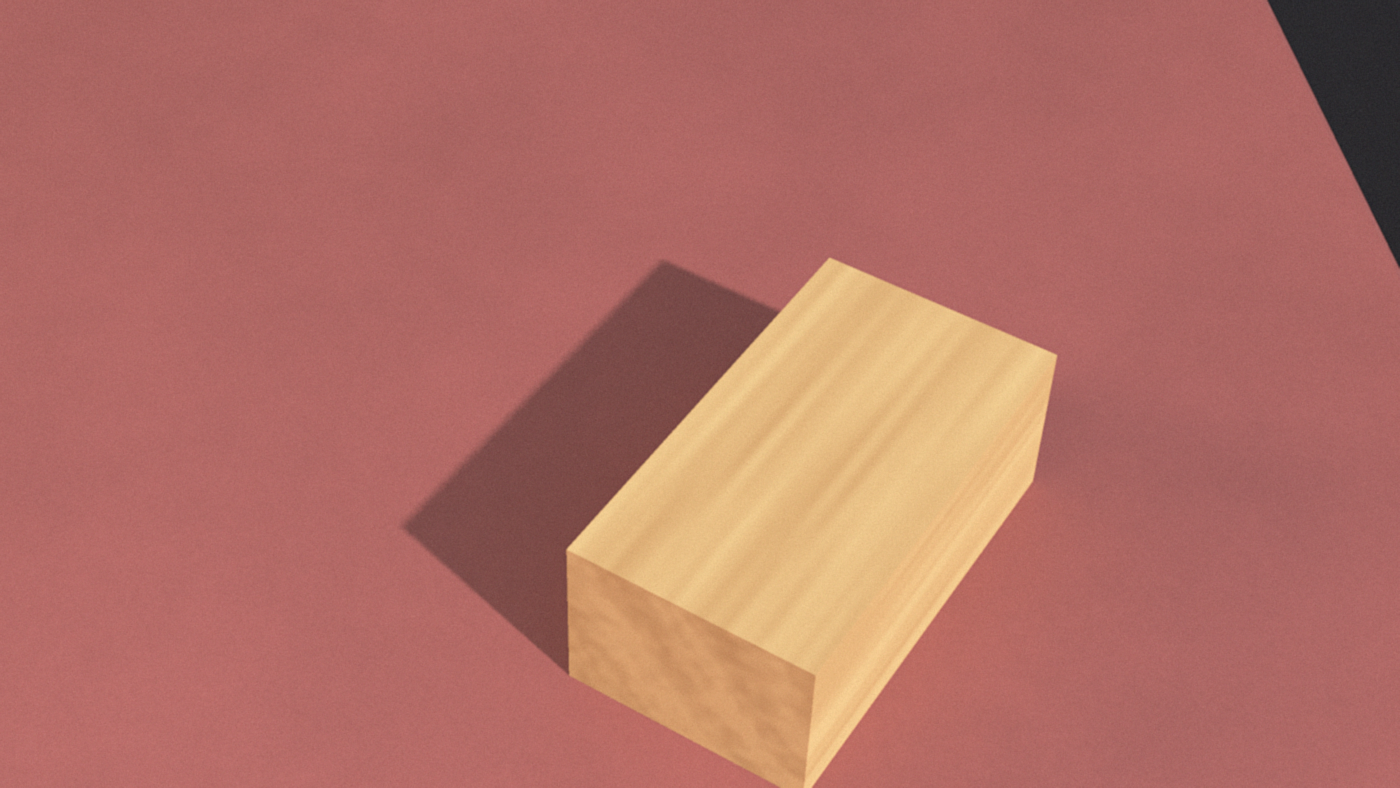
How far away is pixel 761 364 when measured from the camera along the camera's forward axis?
0.302 metres

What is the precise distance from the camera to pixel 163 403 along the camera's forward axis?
32.9 cm

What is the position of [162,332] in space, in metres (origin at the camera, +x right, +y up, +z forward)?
(-0.081, 0.009, 0.340)

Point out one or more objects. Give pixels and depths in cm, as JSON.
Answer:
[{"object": "block", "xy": [806, 522], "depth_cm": 28.2}]

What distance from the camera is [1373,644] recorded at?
0.303 meters

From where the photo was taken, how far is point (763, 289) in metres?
0.350

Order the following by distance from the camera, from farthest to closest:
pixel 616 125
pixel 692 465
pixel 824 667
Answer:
pixel 616 125, pixel 692 465, pixel 824 667

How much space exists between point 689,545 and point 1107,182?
12.7 centimetres

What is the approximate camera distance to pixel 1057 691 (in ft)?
0.972

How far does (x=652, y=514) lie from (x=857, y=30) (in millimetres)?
145

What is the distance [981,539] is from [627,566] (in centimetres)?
5.8

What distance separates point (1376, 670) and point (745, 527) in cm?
8.9

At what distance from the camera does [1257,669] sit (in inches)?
11.80

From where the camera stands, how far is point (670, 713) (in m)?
0.288

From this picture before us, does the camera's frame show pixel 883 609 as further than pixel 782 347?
No

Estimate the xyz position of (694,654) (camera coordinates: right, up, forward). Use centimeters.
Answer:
(-0.1, -3.2, 27.7)

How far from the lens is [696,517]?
28.2cm

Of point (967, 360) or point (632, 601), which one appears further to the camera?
point (967, 360)
